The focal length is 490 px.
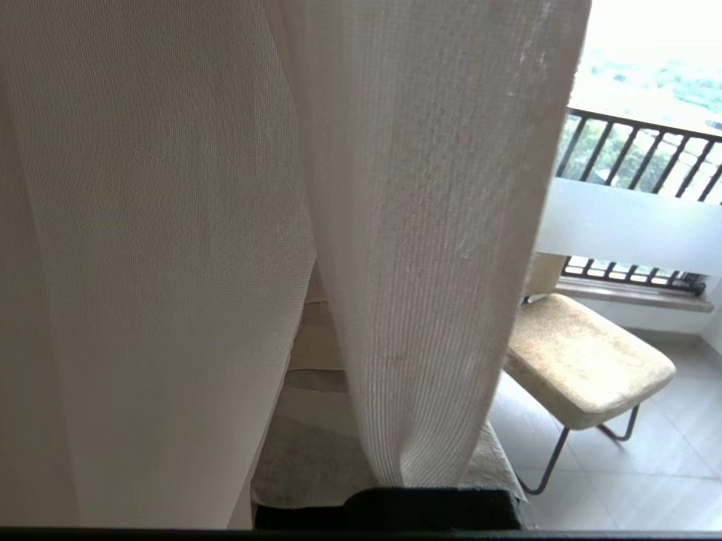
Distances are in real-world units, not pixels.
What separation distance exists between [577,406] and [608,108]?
136.3cm

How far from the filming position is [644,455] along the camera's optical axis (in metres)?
2.03

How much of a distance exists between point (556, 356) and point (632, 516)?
61.1 centimetres

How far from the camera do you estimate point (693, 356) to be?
8.897ft

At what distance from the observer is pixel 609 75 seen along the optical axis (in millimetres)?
2145

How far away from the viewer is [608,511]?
1.76 metres

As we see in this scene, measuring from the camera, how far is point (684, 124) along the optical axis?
2.32m

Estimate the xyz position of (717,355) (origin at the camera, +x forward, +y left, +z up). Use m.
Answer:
(2.609, -1.791, -0.430)

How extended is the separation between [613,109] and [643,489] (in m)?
1.56

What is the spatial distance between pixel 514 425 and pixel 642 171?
1.34 meters

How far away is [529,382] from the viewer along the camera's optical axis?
1616mm

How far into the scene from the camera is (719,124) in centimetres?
234.5

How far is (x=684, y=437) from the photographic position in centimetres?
219.2

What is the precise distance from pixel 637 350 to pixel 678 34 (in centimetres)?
130.2

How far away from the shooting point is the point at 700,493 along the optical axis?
1.95 meters

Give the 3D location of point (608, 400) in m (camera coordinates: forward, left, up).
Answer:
(1.651, -0.800, -0.428)

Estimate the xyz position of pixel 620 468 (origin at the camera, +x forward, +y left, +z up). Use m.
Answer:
(1.942, -0.989, -0.764)
